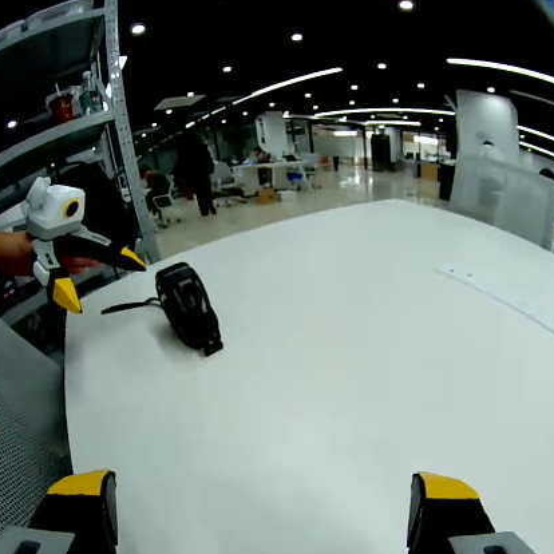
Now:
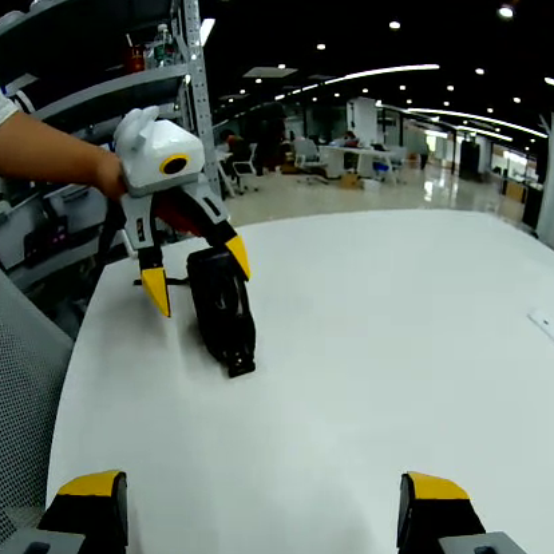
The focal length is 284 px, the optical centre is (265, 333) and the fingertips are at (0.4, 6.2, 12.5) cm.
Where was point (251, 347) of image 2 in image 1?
[217, 332]
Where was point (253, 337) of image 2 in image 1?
[217, 326]
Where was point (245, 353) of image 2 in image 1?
[214, 337]
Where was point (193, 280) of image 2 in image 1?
[163, 291]
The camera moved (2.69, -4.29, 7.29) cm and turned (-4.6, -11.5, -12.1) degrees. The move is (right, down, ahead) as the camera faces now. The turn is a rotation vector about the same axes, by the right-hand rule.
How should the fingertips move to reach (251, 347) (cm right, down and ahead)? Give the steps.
In image 1: (217, 332)
Lens distortion: small
Corrected for the turn = (217, 332) rotated by (4.6, 11.5, 12.1) degrees = (278, 305)
Disparity in y = 305 - 347 = -42 px
Pixels from centre = 305 - 333 = -28 px
Depth = (focal length * move down - pixels from centre * move ahead) / disparity = (284 * (-4.29) - (-28) * 7.29) / (-42) = (-1218.36 - (-204.12)) / (-42) = -1014.24 / (-42) = 24.1 cm
Right of the camera = (x - centre x) * depth / focal length = (251 - 265) * 24.1 / 284 = -1.2 cm
Down from the camera = (y - centre y) * depth / focal length = (347 - 333) * 24.1 / 284 = 1.2 cm
From the fingertips = (right, down, depth) - fingertips = (-1.2, 1.2, 24.1) - (0.4, 6.2, 12.5) = (-1.6, -5.0, 11.6) cm
If I closed now, would that point be between the fingertips? no
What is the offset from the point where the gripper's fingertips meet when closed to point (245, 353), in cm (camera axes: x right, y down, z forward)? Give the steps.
In image 1: (214, 337)
Lens distortion: small
Corrected for the turn = (214, 337) rotated by (4.6, 11.5, 12.1) degrees = (274, 310)
Disparity in y = 310 - 353 = -43 px
Pixels from centre = 310 - 333 = -23 px
Depth = (focal length * move down - pixels from centre * move ahead) / disparity = (284 * (-4.29) - (-23) * 7.29) / (-43) = (-1218.36 - (-167.67)) / (-43) = -1050.69 / (-43) = 24.4 cm
Right of the camera = (x - centre x) * depth / focal length = (245 - 265) * 24.4 / 284 = -1.7 cm
Down from the camera = (y - centre y) * depth / focal length = (353 - 333) * 24.4 / 284 = 1.7 cm
From the fingertips = (right, down, depth) - fingertips = (-1.7, 1.7, 24.4) - (0.4, 6.2, 12.5) = (-2.1, -4.5, 11.9) cm
If I closed now, would that point be between the fingertips? no
